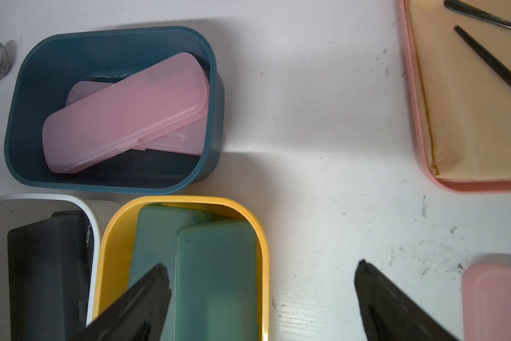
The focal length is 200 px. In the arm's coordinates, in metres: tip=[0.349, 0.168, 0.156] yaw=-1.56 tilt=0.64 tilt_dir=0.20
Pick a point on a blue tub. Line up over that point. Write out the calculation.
Blue tub: pixel (98, 55)
Spot straight below the gripper: (279, 226)
Gap right in the picture ≈ -0.237 m
Gap up in the picture ≈ 0.203 m
Picture right, in the arm's axes = (cos(yaw), sin(yaw)) = (cos(-1.56), sin(-1.56)) = (0.011, -1.000)
Picture up, in the arm's axes = (-sin(yaw), cos(yaw)) = (1.000, 0.011)
Move = gap right × picture right + gap up × picture up = -0.237 × (0.011, -1.000) + 0.203 × (1.000, 0.011) = (0.200, 0.239) m
Target = tip + move = (0.349, 0.168) + (0.200, 0.239) = (0.549, 0.407) m
Length of the move = √(0.200² + 0.239²) = 0.312 m
Already lined up (within 0.02 m)? 0.312 ≥ 0.02, so no
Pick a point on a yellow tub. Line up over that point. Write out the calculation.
Yellow tub: pixel (116, 248)
Spot straight below the gripper: (279, 226)
Gap right in the picture ≈ -0.159 m
Gap up in the picture ≈ -0.016 m
Picture right, in the arm's axes = (cos(yaw), sin(yaw)) = (cos(-1.56), sin(-1.56)) = (0.011, -1.000)
Picture up, in the arm's axes = (-sin(yaw), cos(yaw)) = (1.000, 0.011)
Move = gap right × picture right + gap up × picture up = -0.159 × (0.011, -1.000) + (-0.016) × (1.000, 0.011) = (-0.018, 0.159) m
Target = tip + move = (0.349, 0.168) + (-0.018, 0.159) = (0.331, 0.327) m
Length of the move = √((-0.018)² + 0.159²) = 0.160 m
Already lined up (within 0.02 m)? 0.160 ≥ 0.02, so no
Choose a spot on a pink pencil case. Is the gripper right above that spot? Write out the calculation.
Pink pencil case: pixel (146, 105)
Spot straight below the gripper: (279, 226)
Gap right in the picture ≈ -0.151 m
Gap up in the picture ≈ 0.129 m
Picture right, in the arm's axes = (cos(yaw), sin(yaw)) = (cos(-1.56), sin(-1.56)) = (0.011, -1.000)
Picture up, in the arm's axes = (-sin(yaw), cos(yaw)) = (1.000, 0.011)
Move = gap right × picture right + gap up × picture up = -0.151 × (0.011, -1.000) + 0.129 × (1.000, 0.011) = (0.127, 0.152) m
Target = tip + move = (0.349, 0.168) + (0.127, 0.152) = (0.476, 0.320) m
Length of the move = √(0.127² + 0.152²) = 0.198 m
Lined up (within 0.02 m)? 0.198 ≥ 0.02, so no
